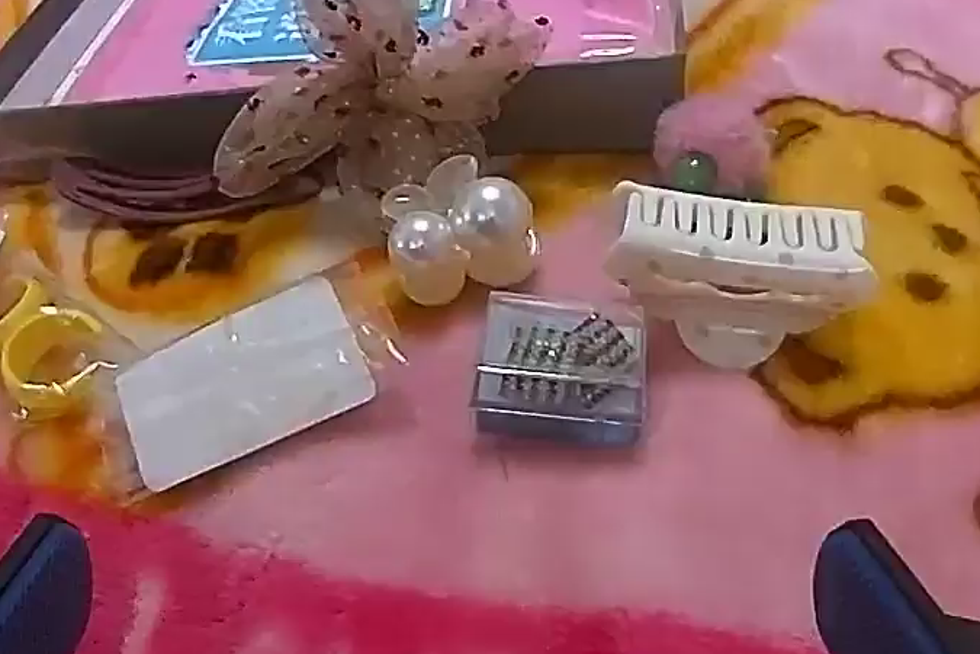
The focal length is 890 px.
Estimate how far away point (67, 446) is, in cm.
24.9
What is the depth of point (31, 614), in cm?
9.0
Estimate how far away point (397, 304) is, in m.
0.273
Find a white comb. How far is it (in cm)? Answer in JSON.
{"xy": [739, 273], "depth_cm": 22.7}
